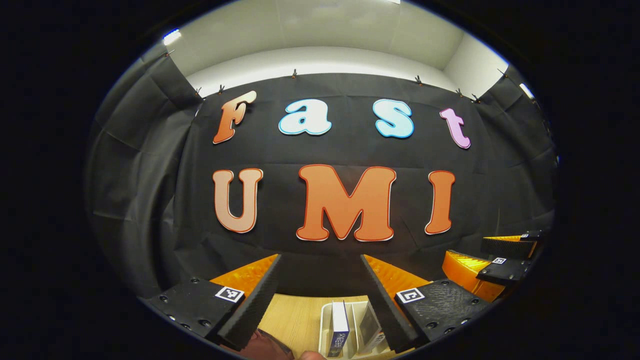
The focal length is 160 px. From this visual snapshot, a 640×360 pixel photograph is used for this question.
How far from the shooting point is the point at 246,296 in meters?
0.074

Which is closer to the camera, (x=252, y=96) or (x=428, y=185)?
(x=428, y=185)

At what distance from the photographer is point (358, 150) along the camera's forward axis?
604 millimetres

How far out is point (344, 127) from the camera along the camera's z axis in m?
0.618

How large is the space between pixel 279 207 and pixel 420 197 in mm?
565

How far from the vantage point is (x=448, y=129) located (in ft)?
1.847

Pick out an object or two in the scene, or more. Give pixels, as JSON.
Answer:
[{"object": "white bookshelf", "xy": [326, 320]}, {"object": "wooden table", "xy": [295, 315]}]

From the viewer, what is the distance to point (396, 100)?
2.059ft

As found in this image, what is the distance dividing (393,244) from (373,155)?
0.426 metres

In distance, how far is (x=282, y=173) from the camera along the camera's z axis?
609 millimetres

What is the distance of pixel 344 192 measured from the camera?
582mm

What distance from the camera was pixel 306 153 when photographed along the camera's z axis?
2.007 ft

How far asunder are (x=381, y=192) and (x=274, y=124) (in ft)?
1.817

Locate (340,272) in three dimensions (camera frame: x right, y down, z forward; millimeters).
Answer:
(90, 428, 576)

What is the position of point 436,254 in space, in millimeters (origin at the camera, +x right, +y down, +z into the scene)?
(509, 350, 486)

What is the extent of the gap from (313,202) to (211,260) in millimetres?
698
